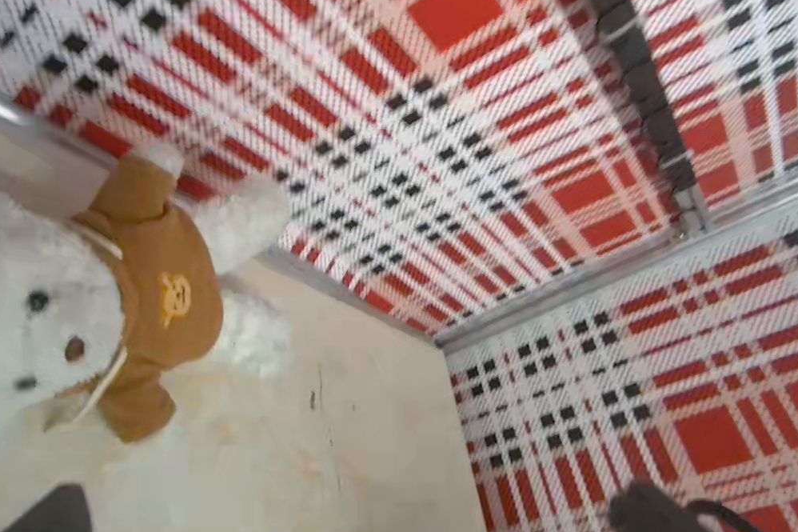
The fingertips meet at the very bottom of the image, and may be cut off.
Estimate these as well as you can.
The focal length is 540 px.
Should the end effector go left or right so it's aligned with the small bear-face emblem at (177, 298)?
left
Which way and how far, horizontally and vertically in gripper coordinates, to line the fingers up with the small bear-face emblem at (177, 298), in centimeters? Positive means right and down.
-12.9, 15.2
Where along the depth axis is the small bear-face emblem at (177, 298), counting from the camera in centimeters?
40.5
